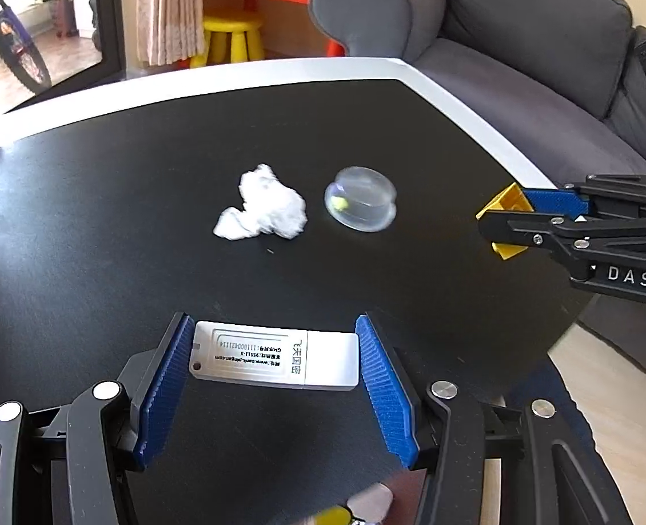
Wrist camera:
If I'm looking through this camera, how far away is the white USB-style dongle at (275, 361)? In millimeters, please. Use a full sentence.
The white USB-style dongle at (275, 361) sits 112 mm from the camera.

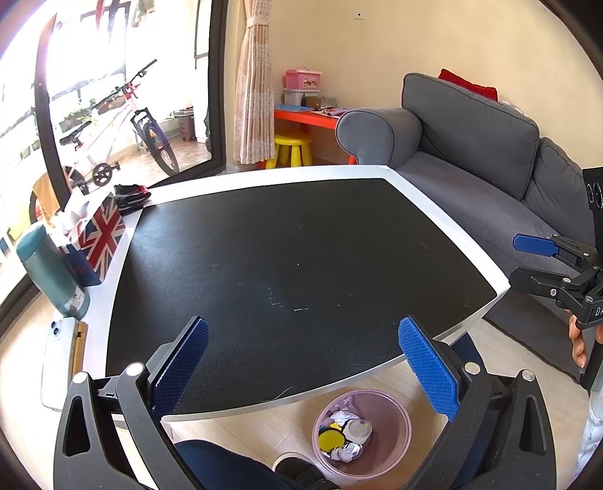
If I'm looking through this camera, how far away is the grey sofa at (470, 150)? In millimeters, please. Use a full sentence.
The grey sofa at (470, 150) sits 830 mm from the camera.

